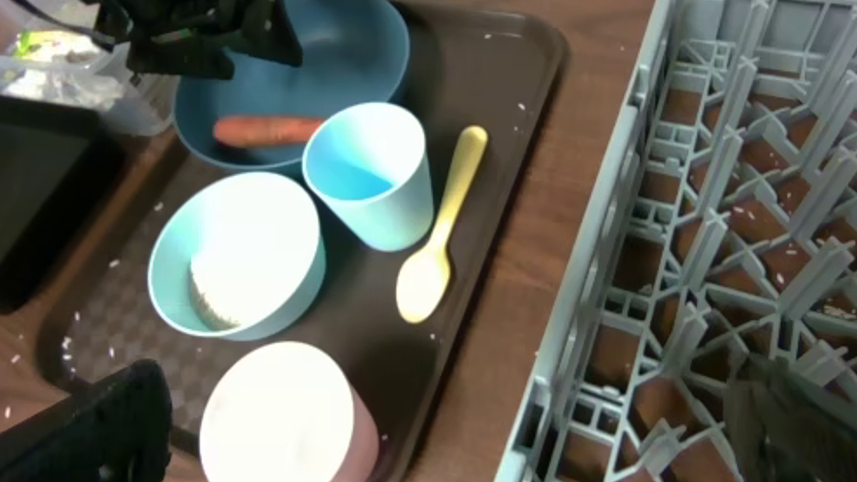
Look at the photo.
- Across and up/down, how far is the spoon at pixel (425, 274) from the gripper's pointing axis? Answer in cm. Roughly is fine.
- left 1 centimetre, then down 13 centimetres
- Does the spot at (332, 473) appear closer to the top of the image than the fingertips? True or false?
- false
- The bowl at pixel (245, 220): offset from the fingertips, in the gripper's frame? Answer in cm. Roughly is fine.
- left 14 centimetres, then down 11 centimetres, then forward 29 centimetres
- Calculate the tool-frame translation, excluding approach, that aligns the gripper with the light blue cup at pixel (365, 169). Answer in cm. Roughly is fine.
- left 5 centimetres, then down 7 centimetres
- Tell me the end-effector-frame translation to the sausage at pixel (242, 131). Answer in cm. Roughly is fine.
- left 16 centimetres, then down 7 centimetres, then forward 36 centimetres
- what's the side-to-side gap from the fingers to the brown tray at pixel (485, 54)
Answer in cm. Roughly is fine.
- right 4 centimetres
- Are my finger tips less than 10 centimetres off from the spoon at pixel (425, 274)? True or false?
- false
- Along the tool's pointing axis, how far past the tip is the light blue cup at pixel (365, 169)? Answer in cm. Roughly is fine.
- around 29 centimetres
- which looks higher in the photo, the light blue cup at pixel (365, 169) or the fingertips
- the light blue cup at pixel (365, 169)
